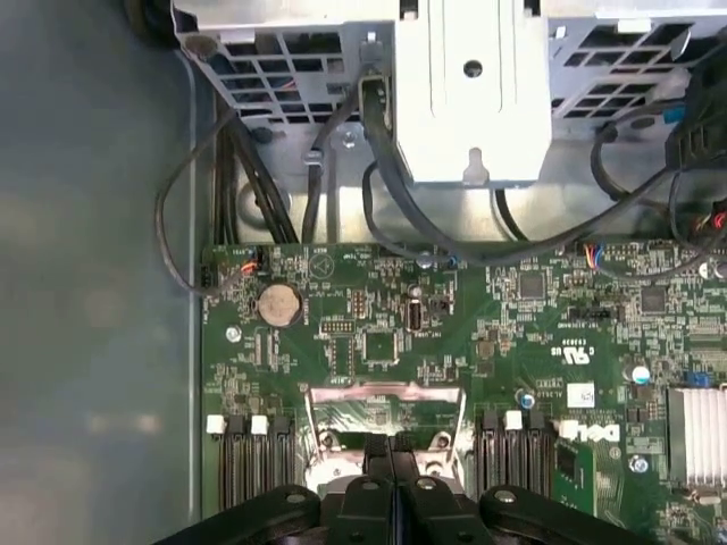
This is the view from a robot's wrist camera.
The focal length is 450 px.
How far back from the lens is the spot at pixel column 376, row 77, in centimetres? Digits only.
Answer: 16.2
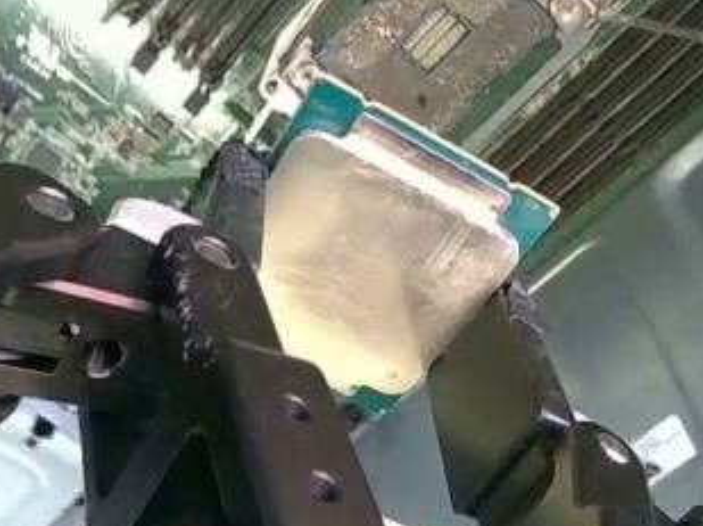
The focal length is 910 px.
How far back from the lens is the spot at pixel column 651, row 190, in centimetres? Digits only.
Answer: 32.1
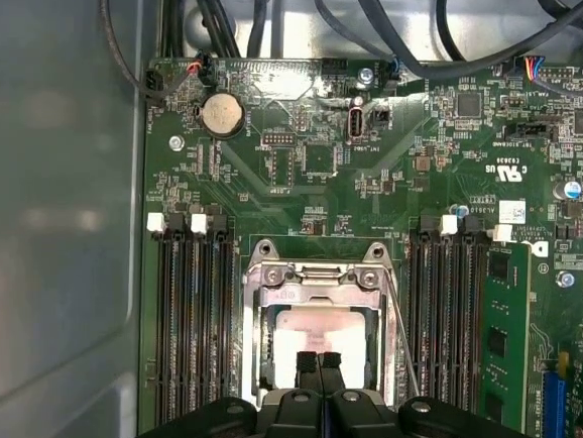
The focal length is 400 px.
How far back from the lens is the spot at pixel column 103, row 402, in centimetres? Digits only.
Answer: 17.7
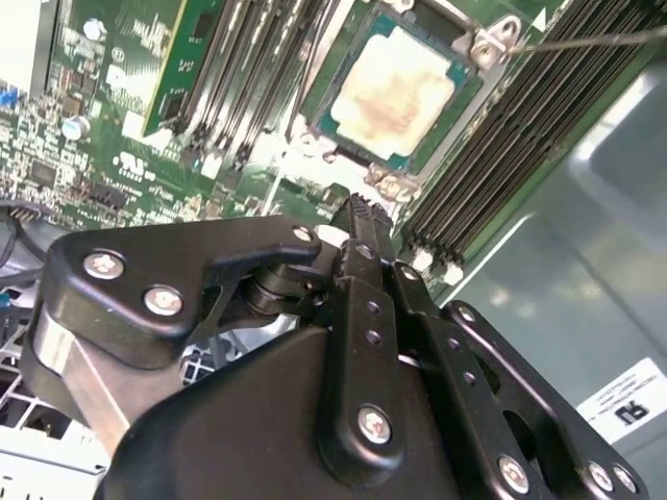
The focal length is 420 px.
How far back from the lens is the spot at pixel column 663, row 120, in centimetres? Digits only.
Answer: 16.6
